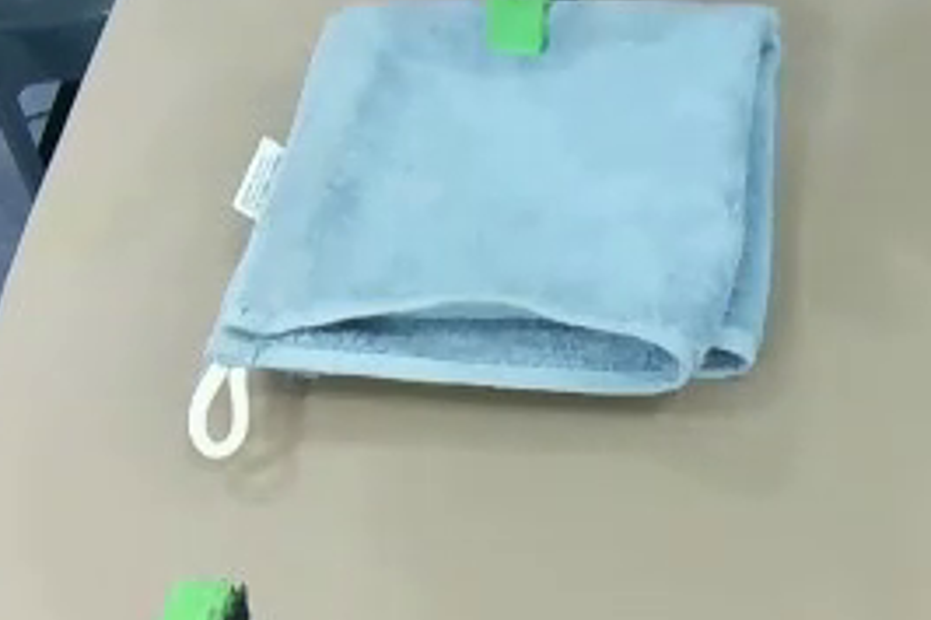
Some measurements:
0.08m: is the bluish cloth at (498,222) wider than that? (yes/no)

yes

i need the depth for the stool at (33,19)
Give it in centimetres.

131.8cm

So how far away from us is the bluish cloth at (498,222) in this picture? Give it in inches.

17.6in

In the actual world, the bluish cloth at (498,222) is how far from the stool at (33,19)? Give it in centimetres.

109.4cm

